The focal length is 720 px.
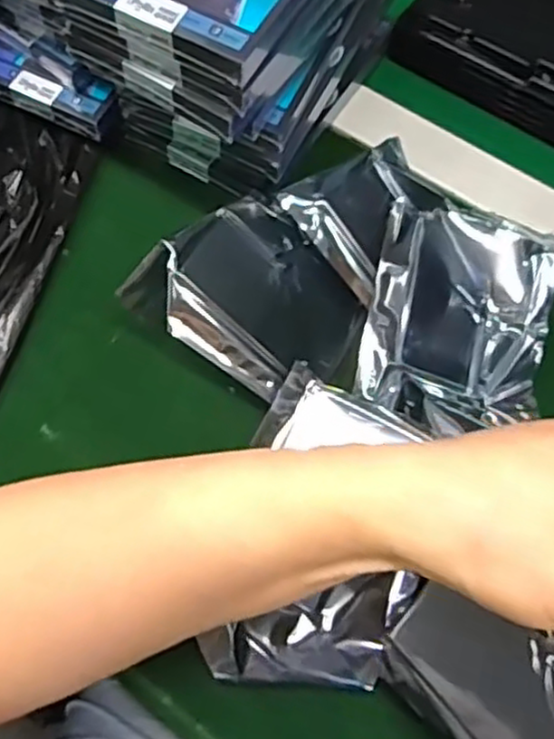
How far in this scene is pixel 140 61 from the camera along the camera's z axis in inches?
12.44

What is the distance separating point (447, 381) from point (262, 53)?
0.183 m

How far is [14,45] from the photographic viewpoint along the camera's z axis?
0.400 meters

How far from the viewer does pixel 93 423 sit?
358mm

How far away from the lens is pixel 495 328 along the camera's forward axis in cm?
37.3

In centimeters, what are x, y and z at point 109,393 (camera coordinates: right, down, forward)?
(-8.4, 1.2, 36.5)

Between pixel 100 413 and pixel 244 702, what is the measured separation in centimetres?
14.5

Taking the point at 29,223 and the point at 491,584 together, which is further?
the point at 29,223

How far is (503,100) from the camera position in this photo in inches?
17.40

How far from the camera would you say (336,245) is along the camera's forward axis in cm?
35.7

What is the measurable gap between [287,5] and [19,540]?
0.778 feet

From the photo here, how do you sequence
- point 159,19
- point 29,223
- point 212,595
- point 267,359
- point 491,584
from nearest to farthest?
point 491,584 < point 212,595 < point 159,19 < point 267,359 < point 29,223

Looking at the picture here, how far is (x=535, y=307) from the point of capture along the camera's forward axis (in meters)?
0.377

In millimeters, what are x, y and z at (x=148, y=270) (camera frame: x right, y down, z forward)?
(-61, -47, 338)

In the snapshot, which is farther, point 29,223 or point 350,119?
point 350,119

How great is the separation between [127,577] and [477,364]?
0.694 ft

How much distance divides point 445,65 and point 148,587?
36.8cm

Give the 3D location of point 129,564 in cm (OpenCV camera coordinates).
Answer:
(-4.8, 6.3, 23.9)

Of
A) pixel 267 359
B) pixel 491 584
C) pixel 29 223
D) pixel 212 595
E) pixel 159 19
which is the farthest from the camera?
pixel 29 223

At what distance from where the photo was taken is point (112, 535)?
24.4cm

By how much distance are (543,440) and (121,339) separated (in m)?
0.227

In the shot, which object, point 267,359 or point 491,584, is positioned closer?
point 491,584

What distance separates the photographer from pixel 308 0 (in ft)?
1.014
